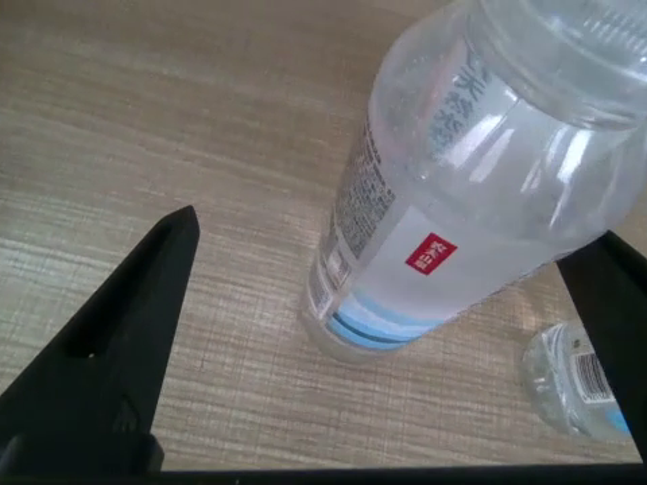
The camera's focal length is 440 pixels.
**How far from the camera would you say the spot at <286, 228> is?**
24.1 centimetres

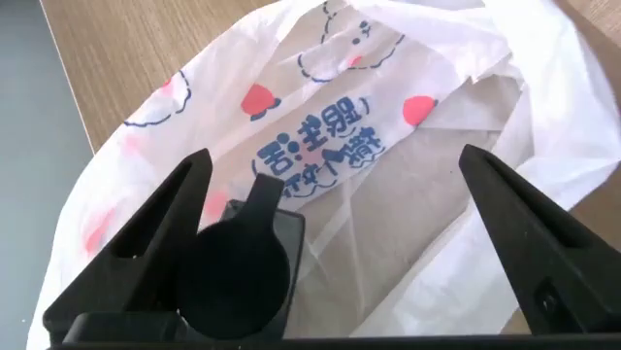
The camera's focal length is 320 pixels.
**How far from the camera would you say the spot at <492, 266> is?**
18.6 centimetres

